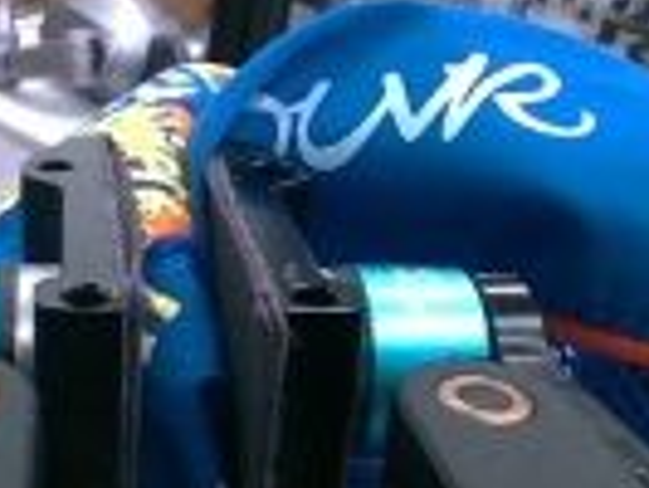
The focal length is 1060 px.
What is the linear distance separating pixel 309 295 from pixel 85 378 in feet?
0.063

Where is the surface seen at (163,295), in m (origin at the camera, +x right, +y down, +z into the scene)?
(-0.016, 0.005, 0.108)

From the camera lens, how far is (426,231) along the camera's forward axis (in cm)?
12.0

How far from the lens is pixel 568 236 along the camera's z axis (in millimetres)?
112

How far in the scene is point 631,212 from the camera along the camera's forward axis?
0.361ft

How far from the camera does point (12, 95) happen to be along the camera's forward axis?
2.509m

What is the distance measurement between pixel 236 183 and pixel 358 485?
0.038 metres

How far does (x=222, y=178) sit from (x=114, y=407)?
0.039 meters

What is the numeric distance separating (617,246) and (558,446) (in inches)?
1.57

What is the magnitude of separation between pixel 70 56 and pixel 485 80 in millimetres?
2388

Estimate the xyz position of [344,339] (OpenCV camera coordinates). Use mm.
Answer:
(1, 7, 86)

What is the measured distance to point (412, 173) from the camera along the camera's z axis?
0.119 m

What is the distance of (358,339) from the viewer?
0.284 ft

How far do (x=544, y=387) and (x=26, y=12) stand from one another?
310.3cm

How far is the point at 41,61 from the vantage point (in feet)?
8.070

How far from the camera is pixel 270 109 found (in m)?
0.130

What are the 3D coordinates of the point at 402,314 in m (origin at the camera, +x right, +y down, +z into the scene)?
(0.006, 0.006, 0.089)

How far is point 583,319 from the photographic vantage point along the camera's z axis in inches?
4.42
